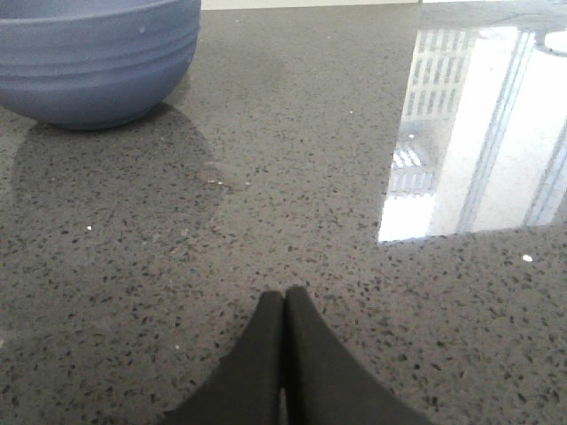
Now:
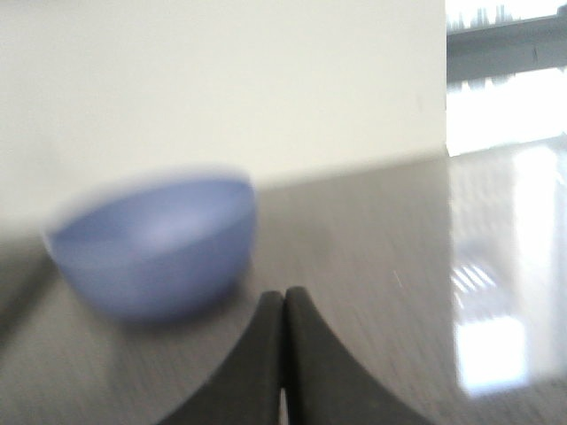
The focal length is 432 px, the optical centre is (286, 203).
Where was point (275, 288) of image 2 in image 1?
[215, 109]
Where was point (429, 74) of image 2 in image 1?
out of view
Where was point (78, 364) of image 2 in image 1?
out of view
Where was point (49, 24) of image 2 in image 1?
out of view
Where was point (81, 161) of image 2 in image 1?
out of view
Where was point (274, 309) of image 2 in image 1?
on the gripper
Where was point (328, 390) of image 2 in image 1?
on the gripper
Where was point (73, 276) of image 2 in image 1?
out of view
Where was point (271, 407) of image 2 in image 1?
on the gripper
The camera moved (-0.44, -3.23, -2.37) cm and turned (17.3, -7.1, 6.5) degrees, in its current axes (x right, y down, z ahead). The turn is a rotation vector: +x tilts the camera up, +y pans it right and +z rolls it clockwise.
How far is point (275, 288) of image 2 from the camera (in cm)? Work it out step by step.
Match in image 1: (215, 109)
Lens distortion: small
Without the rotation = (215, 109) rotated by (-17.3, 7.1, -6.5) degrees = (268, 247)
Disparity in y = 247 − 288 = -41 px
Pixels from centre = 247 − 203 = 44 px
Depth = (focal length × move down − pixels from centre × move ahead) / disparity = (432 × (-3.23) − 44 × (-2.37)) / (-41) = (-1395.36 − (-104.28)) / (-41) = -1291.08 / (-41) = 31.5 cm
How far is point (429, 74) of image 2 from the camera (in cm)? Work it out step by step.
Match in image 1: out of view, so can't triangulate
Depth ≈ 55.2 cm
